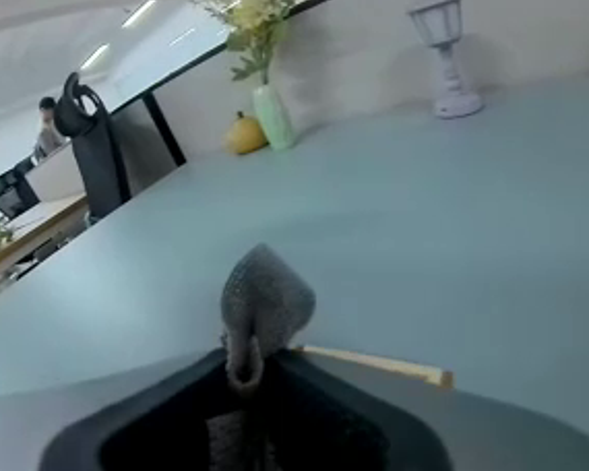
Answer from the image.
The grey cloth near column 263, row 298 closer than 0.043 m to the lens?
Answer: No.
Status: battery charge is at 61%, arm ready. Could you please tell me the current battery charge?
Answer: 61%
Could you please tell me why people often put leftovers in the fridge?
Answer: The cold slows the growth of bacteria, so the food stays fresh for longer.
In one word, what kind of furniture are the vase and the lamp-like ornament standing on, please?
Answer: Table
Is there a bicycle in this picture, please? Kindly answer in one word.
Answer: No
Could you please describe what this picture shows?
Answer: A dark gripper holds a piece of grey cloth above a pale blue-green table, with a vase of flowers, a round yellow object and a white lamp-like ornament towards the back.
